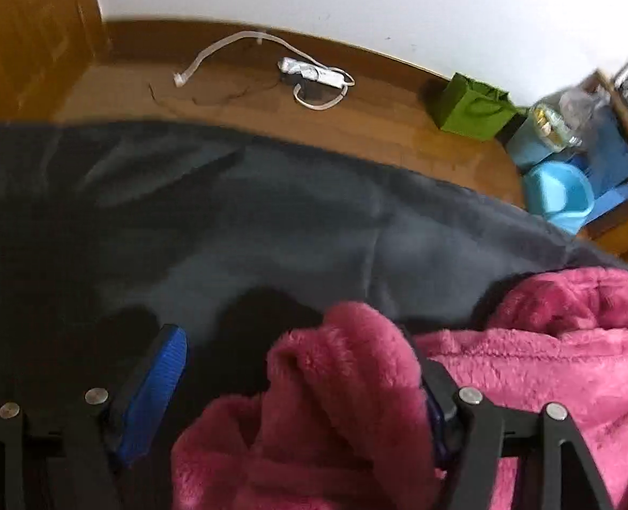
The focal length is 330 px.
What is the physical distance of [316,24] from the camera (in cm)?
97.9

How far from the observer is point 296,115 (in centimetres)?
107.1

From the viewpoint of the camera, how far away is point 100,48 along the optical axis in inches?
35.91

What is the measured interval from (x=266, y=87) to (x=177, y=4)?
484 mm

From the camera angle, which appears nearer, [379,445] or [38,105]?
[379,445]

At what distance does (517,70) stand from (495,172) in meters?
0.452

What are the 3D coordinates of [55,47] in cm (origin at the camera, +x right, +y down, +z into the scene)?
(-86.0, -69.0, 68.3)

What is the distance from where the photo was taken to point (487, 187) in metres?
1.190

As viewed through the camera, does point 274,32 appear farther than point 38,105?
Yes

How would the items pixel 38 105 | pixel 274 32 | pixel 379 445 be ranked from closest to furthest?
1. pixel 379 445
2. pixel 38 105
3. pixel 274 32

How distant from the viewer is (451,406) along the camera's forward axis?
0.243 feet

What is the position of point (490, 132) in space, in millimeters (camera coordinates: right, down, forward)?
(780, -518, 1223)

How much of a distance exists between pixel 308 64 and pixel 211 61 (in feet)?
1.223

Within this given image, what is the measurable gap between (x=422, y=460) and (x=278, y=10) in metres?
1.260

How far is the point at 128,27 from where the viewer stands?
0.888 meters

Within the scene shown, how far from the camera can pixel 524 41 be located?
0.855 metres

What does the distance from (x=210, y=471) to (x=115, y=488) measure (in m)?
0.055

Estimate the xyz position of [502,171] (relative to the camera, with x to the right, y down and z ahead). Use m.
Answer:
(0.830, -0.349, 1.242)

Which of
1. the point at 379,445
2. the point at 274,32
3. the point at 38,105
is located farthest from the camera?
the point at 274,32

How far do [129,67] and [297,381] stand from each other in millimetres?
1318

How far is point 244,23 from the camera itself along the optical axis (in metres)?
0.958

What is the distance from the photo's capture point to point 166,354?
0.315 ft
